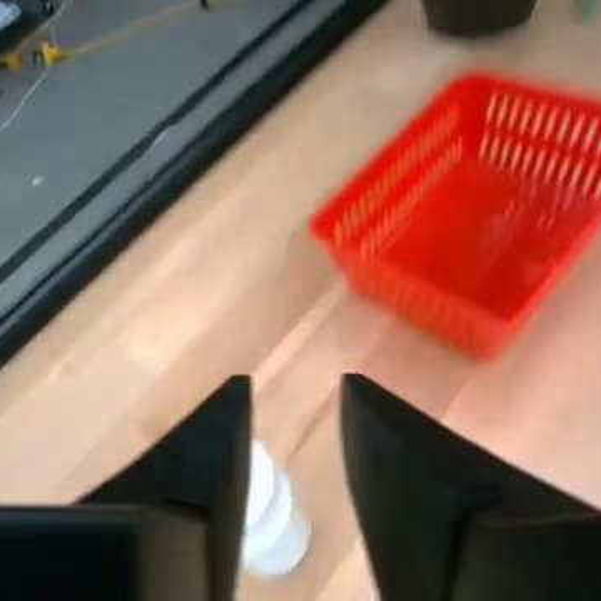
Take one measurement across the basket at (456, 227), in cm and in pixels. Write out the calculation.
True size: about 14.8 cm
Edges: (389, 307), (560, 93)
Apparent size = sqrt((560 - 389)^2 + (307 - 93)^2) = 274 px
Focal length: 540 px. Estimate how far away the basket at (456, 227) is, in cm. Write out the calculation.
Depth = focal length * true size / apparent size = 540 * 14.8 / 274 = 29.2 cm
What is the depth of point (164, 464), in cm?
6.8
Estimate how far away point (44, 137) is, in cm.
196.3
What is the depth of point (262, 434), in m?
0.274
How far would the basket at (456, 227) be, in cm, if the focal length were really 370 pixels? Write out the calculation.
Depth = focal length * true size / apparent size = 370 * 14.8 / 274 = 20.0 cm
